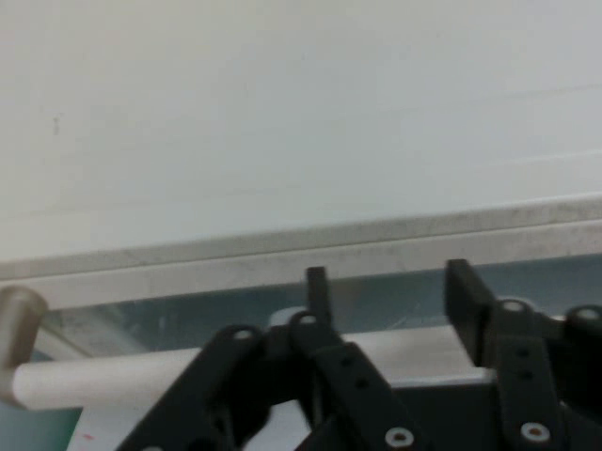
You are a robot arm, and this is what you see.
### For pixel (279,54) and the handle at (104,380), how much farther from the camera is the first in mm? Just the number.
52

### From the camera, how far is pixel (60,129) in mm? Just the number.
272

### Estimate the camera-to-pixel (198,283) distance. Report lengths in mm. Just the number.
260

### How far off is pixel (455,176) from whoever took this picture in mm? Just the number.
230

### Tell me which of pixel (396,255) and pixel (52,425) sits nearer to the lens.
pixel (396,255)

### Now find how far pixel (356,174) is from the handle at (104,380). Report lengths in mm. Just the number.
131

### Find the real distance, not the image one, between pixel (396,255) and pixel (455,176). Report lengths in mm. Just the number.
42

